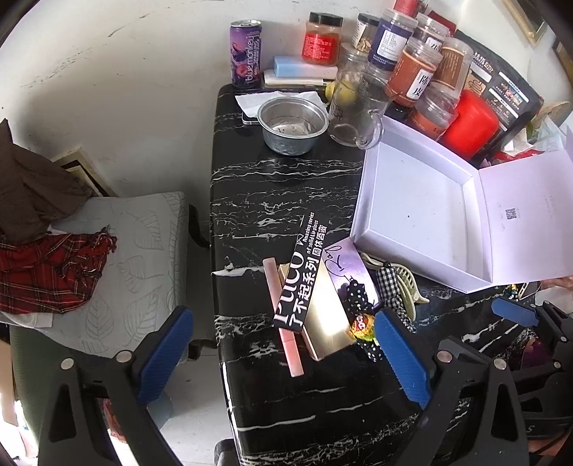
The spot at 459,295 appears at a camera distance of two hundred seventy millimetres.
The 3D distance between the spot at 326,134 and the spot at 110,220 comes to six hundred twenty-nine millimetres.
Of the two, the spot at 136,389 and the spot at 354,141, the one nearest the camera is the spot at 136,389.
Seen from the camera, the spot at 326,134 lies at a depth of three hundred fifty-six millimetres.
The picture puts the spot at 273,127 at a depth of three hundred thirty-six millimetres.
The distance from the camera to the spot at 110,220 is five hundred thirty-six millimetres.
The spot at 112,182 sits six hundred two millimetres from the camera.
